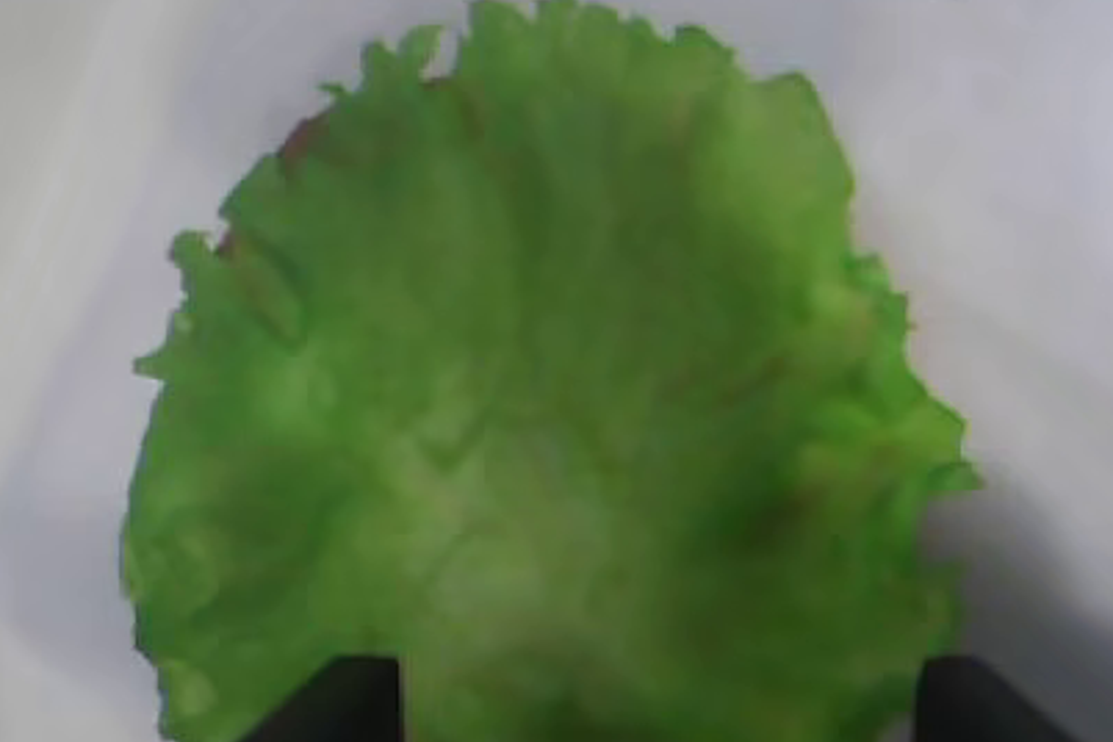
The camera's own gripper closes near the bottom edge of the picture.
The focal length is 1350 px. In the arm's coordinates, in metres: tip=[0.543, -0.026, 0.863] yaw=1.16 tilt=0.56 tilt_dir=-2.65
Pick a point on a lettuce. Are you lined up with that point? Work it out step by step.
Lettuce: at (541, 408)
Where the gripper would land: (760, 677)
Error right in the image ≈ -0.029 m
Error up in the image ≈ 0.029 m
Image right, in the arm's axes = (cos(yaw), sin(yaw)) = (cos(1.16), sin(1.16)) = (0.399, 0.917)
Image up, in the arm's axes = (-sin(yaw), cos(yaw)) = (-0.917, 0.399)
Move = error right · image right + error up · image up = -0.029 · (0.399, 0.917) + 0.029 · (-0.917, 0.399) = (-0.038, -0.015) m
New position = tip + move = (0.543, -0.026) + (-0.038, -0.015) = (0.505, -0.041) m
Length of the move = √((-0.038)² + (-0.015)²) = 0.041 m
Lined up (within 0.02 m)? 0.041 ≥ 0.02, so no
